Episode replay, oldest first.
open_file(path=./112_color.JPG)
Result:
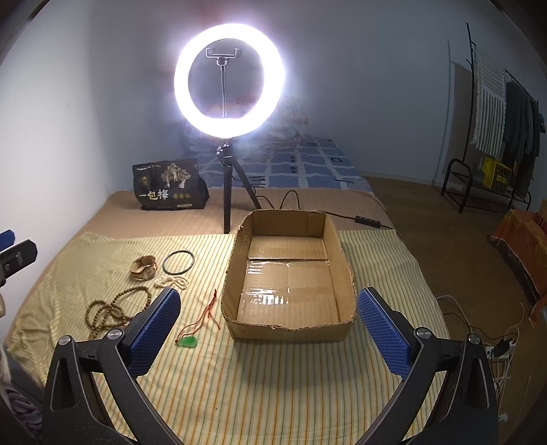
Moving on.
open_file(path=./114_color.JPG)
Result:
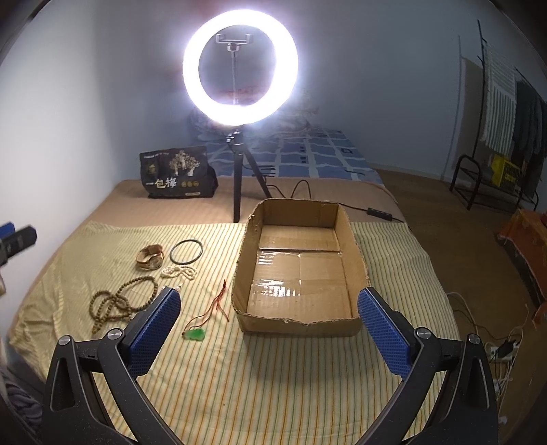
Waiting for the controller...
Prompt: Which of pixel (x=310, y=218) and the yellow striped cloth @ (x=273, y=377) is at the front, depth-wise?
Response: yellow striped cloth @ (x=273, y=377)

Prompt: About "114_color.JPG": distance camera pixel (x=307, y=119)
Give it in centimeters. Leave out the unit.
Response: 106.5

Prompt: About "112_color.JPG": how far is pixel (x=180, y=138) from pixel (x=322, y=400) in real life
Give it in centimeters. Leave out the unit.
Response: 138.2

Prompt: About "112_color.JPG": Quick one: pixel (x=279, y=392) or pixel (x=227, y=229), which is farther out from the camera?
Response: pixel (x=227, y=229)

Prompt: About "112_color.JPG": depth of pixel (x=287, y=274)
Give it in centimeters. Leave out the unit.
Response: 36.6

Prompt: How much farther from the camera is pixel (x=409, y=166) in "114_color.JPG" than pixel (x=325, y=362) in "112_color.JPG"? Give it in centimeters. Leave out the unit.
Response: 130.7

